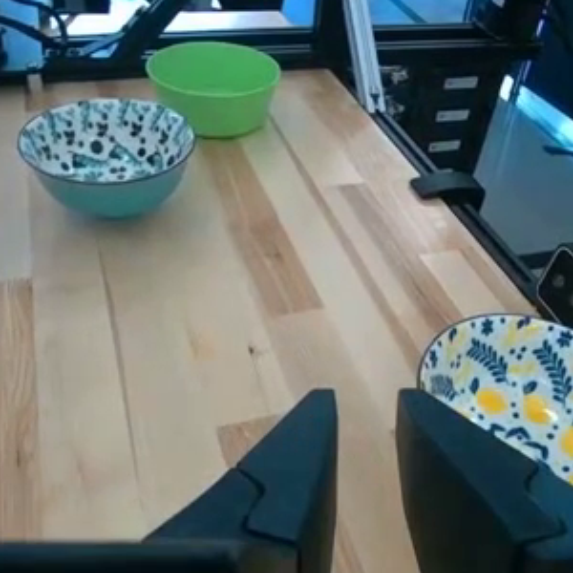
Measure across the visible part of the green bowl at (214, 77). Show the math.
Actual span ≈ 10.0 cm
Edge pixels: (157, 89), (274, 89)
Apparent span = 274 − 157 = 117 px
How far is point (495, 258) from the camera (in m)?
0.462
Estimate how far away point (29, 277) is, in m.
0.401
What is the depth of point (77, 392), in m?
0.338
